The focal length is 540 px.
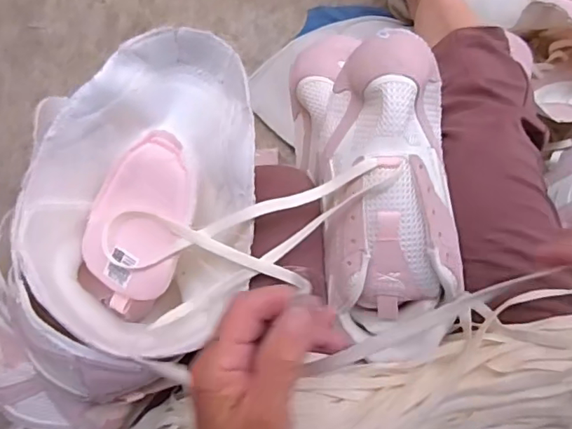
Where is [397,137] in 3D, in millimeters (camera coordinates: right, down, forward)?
(81, -56, 389)

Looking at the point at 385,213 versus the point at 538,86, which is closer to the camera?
the point at 385,213

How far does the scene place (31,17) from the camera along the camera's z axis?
0.840 meters

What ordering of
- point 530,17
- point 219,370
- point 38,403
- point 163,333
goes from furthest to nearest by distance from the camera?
1. point 530,17
2. point 38,403
3. point 163,333
4. point 219,370

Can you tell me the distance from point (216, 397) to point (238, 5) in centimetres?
67.7

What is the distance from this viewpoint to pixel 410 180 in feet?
1.276

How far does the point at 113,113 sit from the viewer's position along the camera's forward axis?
392 millimetres

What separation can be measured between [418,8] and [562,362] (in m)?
0.472

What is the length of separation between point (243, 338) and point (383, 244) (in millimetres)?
155

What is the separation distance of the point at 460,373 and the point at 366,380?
0.071 metres

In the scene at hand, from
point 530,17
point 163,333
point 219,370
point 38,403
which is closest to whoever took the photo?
point 219,370

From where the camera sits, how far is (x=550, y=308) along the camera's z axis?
1.345 feet

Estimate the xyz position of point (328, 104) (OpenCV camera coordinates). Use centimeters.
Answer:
(3.4, -8.8, 43.6)

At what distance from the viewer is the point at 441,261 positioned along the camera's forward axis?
392 mm

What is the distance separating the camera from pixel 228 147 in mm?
383

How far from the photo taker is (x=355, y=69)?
0.410m

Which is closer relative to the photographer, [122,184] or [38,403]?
[122,184]

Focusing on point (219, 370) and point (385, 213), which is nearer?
point (219, 370)

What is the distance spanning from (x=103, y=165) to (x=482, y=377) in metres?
0.329

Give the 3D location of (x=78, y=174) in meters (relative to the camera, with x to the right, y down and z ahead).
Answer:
(-0.153, -0.030, 0.408)

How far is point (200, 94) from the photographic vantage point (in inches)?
15.74

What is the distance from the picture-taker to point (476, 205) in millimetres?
419

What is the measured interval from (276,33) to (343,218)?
1.615 ft
